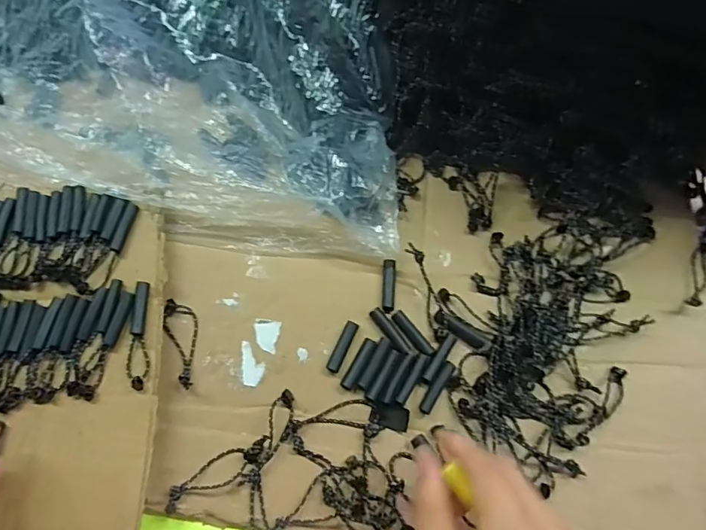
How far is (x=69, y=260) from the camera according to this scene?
1.083 feet

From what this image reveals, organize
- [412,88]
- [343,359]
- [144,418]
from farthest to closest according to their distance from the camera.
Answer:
[412,88] → [343,359] → [144,418]

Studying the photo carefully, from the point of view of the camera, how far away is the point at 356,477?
312 mm

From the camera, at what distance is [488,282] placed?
367 millimetres

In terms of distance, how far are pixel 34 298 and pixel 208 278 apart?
12.2 centimetres

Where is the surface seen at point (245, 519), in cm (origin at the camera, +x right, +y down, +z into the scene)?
(-6.8, 16.0, 30.3)

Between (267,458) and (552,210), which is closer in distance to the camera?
(267,458)

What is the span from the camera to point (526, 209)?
0.392 m

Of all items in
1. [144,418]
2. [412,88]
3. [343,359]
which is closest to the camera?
[144,418]

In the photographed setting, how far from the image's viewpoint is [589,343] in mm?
359

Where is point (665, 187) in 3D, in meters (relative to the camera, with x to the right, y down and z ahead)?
(0.245, -0.061, 0.408)

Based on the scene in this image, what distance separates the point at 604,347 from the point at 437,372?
0.127 meters

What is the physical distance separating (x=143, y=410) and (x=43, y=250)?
140 mm

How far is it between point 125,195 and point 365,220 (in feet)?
0.581

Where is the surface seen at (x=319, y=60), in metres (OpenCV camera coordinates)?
(-0.026, -0.154, 0.367)

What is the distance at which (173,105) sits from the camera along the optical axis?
389mm

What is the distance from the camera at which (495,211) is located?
389 mm

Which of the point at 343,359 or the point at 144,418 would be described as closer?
the point at 144,418

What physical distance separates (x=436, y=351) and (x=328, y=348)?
0.075 metres

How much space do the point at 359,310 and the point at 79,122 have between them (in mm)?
268

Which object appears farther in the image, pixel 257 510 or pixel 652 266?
pixel 652 266

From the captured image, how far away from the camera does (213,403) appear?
0.325 m

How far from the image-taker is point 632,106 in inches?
14.28
